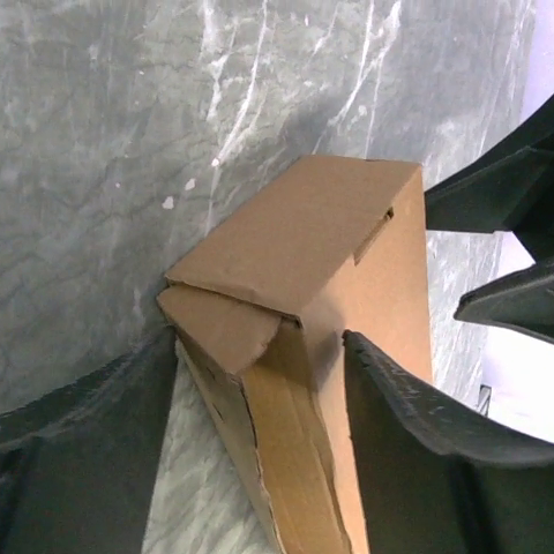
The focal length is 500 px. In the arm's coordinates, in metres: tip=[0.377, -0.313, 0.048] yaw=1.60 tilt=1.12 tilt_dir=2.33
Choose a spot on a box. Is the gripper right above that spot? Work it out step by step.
Box: at (306, 270)
Where the gripper would land: (258, 338)
Gap right in the image ~ 0.008 m
Gap up in the image ~ 0.021 m
Image right, in the arm's axes = (cos(yaw), sin(yaw)) = (cos(1.60), sin(1.60)) = (-0.029, 1.000)
Image up, in the arm's axes = (-sin(yaw), cos(yaw)) = (-1.000, -0.029)
Move = gap right * image right + gap up * image up = 0.008 * (-0.029, 1.000) + 0.021 * (-1.000, -0.029) = (-0.021, 0.007) m
New position = tip + move = (0.377, -0.313) + (-0.021, 0.007) = (0.356, -0.306) m
Length of the move = sqrt((-0.021)**2 + 0.007**2) = 0.022 m
Lined up (within 0.02 m)? 0.022 >= 0.02, so no
